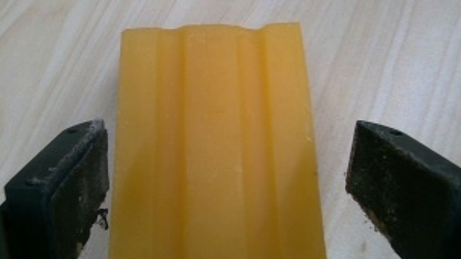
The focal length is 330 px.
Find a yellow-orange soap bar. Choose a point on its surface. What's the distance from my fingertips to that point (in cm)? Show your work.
Where the fingertips would meet: at (229, 137), depth ≈ 11.2 cm
Yellow-orange soap bar: at (216, 229), depth ≈ 10.7 cm
Forward = object depth − fingertip depth = 10.7 − 11.2 = -0.5 cm
Right of the fingertips ≈ -0.5 cm
Down from the fingertips ≈ 2.9 cm
Distance = √(forward² + right² + down²) = √((-0.5)² + (-0.5)² + 2.9²) = 3.0 cm
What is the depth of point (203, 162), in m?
0.11
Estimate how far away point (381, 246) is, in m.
0.13
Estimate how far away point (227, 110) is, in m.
0.12
